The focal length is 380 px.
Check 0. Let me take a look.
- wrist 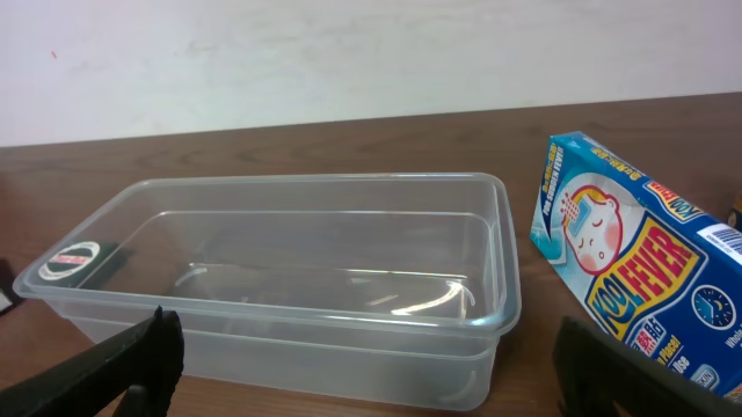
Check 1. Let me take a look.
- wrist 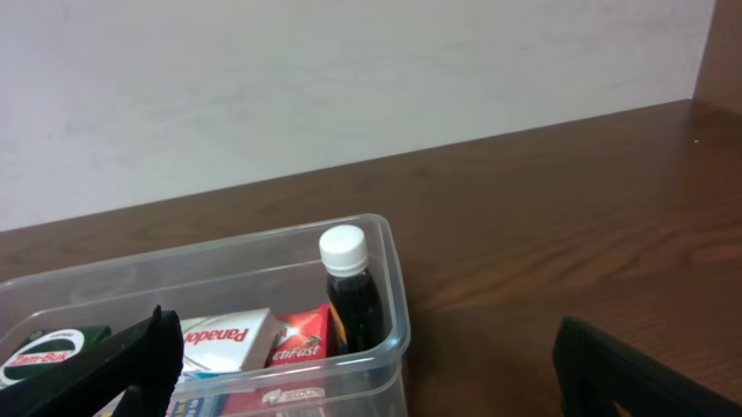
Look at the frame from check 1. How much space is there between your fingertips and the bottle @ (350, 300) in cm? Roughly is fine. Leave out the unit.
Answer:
14
